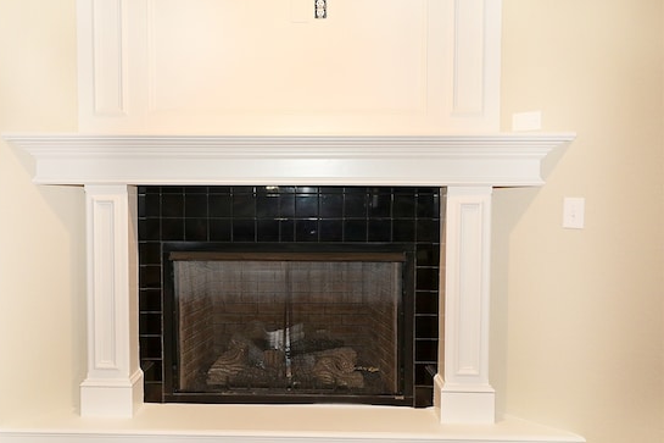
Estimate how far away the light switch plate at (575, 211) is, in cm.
207.6
